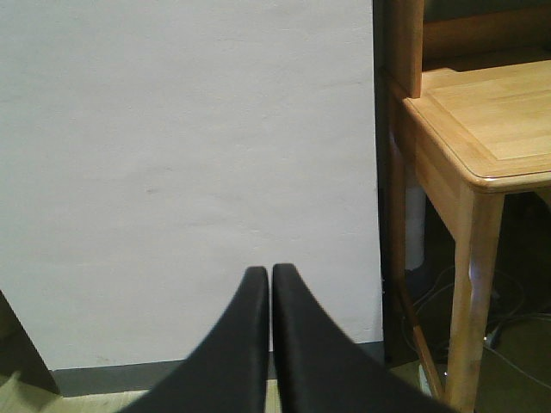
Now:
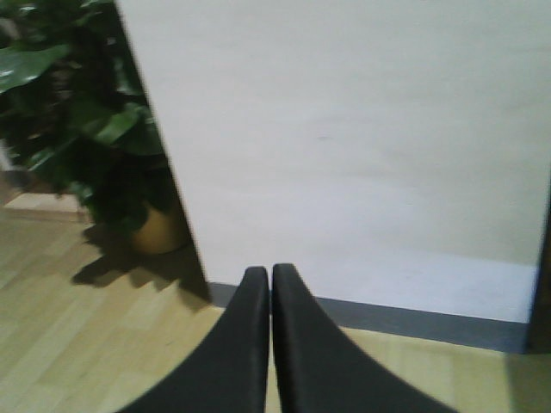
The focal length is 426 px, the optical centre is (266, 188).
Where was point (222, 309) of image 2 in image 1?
[75, 397]
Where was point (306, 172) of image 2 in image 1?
[138, 230]
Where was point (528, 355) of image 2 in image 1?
[390, 369]
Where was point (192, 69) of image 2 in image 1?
out of view
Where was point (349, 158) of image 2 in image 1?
[181, 210]
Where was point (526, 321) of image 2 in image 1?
[382, 339]
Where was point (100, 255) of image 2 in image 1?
out of view
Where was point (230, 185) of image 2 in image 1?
[49, 258]
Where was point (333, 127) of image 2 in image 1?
[157, 179]
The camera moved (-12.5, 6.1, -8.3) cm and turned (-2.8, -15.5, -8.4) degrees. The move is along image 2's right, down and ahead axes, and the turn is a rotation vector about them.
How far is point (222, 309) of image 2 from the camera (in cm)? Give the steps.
Match in image 1: (75, 397)
Lens distortion: small
With the camera's turn undone = (75, 397) rotated by (2.8, 15.5, 8.4) degrees = (180, 337)
Parallax in x = 180 - 222 = -42 px
Pixels from centre = 180 - 266 = -86 px
Depth = (focal length * move right - pixels from centre * move ahead) / parallax = (426 * (-12.5) - (-86) * (-8.3)) / (-42) = (-5325 - 713.8) / (-42) = -6038.8 / (-42) = 143.8 cm
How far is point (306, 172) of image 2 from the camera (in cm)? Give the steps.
Match in image 1: (138, 230)
Lens distortion: small
With the camera's turn undone = (138, 230) rotated by (2.8, 15.5, 8.4) degrees = (254, 198)
Parallax in x = 254 - 306 = -52 px
Pixels from centre = 254 - 266 = -12 px
Depth = (focal length * move right - pixels from centre * move ahead) / parallax = (426 * (-12.5) - (-12) * (-8.3)) / (-52) = (-5325 - 99.6) / (-52) = -5424.6 / (-52) = 104.3 cm
